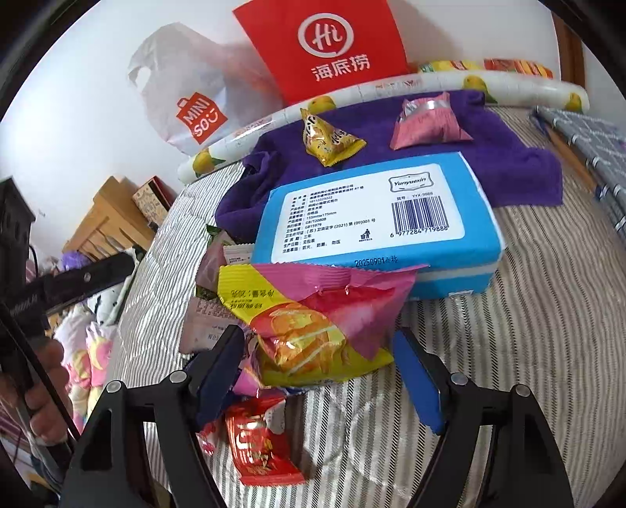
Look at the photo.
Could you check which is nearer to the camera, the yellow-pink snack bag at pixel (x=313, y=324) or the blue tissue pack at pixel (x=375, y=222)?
The yellow-pink snack bag is the nearer one.
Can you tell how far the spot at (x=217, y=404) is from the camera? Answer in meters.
Roughly 0.072m from the viewpoint.
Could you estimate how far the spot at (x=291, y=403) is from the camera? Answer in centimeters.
Close to 15.0cm.
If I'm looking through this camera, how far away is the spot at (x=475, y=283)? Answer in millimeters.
About 129mm.
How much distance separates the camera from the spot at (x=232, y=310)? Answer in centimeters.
Estimated at 10.7cm.
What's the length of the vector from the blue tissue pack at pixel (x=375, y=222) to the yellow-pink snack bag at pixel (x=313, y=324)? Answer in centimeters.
Best guess: 6.8cm.
